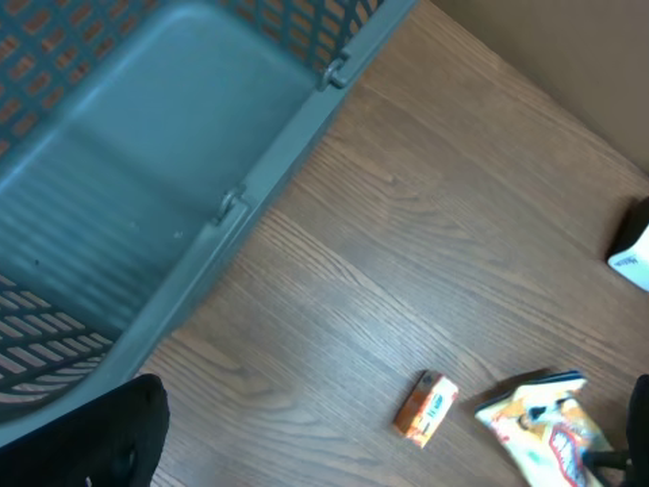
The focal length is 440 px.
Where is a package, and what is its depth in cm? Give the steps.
Location: (422, 413)
Endpoints: (406, 436), (445, 377)
Size in the image = √((445 − 406)² + (436 − 377)²) = 71 px
Real size ≈ 7.5 cm
Distance = focal length × real size ÷ size in the image = 440 × 7.5 ÷ 71 = 46.5 cm
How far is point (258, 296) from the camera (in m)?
0.491
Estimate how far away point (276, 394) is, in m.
0.476
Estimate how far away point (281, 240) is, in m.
0.509
